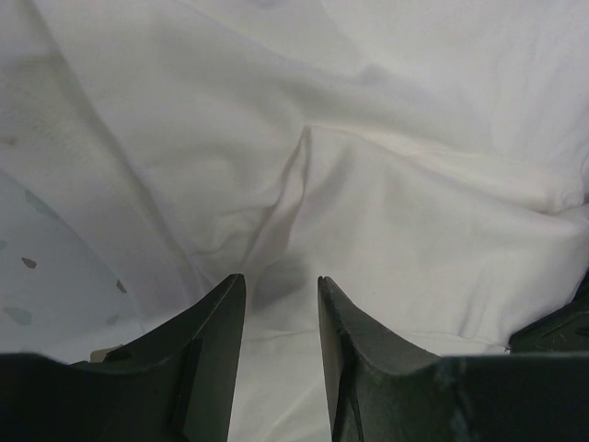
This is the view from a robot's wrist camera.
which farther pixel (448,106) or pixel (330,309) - pixel (448,106)
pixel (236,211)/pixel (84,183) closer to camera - pixel (84,183)
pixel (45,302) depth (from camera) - 0.139 m
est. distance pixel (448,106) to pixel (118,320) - 0.179 m
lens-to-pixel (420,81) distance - 0.160 m
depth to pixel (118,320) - 0.152 m
